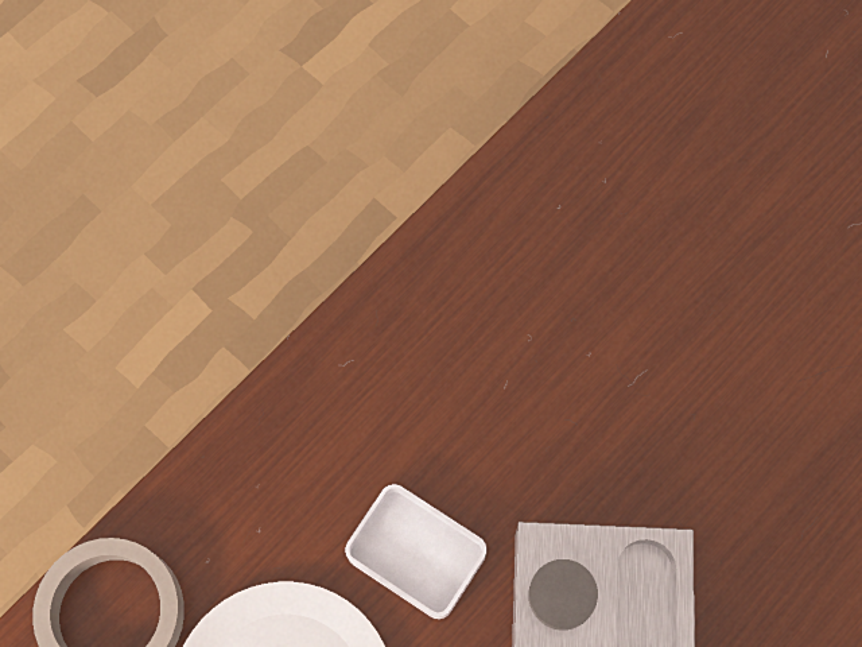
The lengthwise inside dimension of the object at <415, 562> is 8 cm.
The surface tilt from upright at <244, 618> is 69 degrees.
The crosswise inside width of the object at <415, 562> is 6 cm.
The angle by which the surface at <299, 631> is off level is 0 degrees.
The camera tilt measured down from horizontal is 73 degrees.
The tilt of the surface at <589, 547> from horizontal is 0 degrees.
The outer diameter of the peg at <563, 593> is 4 cm.
